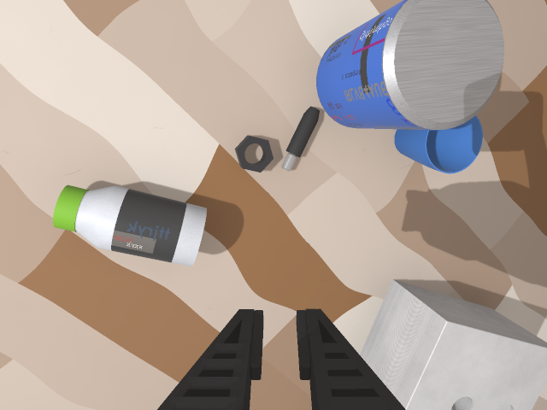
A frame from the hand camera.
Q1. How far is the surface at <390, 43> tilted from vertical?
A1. 44°

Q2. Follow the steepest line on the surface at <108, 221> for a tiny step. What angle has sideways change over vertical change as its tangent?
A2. 81°

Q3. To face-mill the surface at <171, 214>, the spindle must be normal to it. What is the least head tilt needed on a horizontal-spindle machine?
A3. 45°

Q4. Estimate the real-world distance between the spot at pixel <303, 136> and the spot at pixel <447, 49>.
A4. 117 millimetres

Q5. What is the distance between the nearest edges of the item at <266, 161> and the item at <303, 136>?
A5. 10 millimetres

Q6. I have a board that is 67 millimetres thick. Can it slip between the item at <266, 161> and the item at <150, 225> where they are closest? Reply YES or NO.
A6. NO

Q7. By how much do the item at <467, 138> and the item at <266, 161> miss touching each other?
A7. 108 millimetres

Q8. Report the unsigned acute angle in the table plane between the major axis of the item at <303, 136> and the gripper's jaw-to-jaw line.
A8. 63°

